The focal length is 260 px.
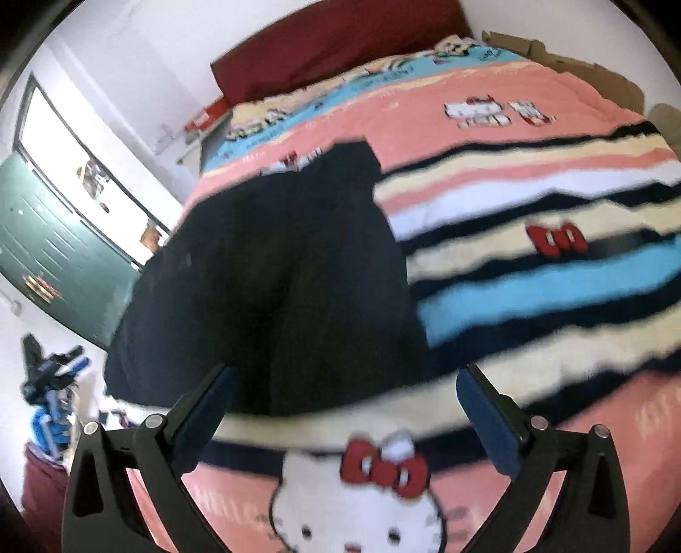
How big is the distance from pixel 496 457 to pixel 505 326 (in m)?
0.14

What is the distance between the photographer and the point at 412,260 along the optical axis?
30.0cm

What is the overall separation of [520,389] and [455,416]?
0.05 m

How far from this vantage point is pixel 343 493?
0.540 feet

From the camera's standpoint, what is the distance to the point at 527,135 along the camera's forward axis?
1.068ft

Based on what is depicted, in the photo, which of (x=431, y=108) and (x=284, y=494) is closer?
(x=284, y=494)

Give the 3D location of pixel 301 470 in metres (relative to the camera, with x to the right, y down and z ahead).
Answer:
(-0.041, 0.162, 0.194)

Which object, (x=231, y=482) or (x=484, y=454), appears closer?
(x=484, y=454)

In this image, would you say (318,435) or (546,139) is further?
(546,139)

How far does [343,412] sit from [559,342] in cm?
18.8

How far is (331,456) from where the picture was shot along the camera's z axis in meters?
0.20

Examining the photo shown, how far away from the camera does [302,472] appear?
19.2 cm

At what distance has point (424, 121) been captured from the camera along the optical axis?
48.2cm

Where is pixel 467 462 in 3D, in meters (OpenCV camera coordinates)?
(0.083, 0.119, 0.139)

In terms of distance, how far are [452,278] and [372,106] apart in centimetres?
67.1

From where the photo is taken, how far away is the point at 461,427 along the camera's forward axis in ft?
0.53

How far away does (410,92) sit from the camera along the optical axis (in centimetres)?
62.2

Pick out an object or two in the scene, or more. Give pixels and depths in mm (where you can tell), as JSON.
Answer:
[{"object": "bedspread", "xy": [532, 276], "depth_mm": 204}, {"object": "green door", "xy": [55, 255]}]
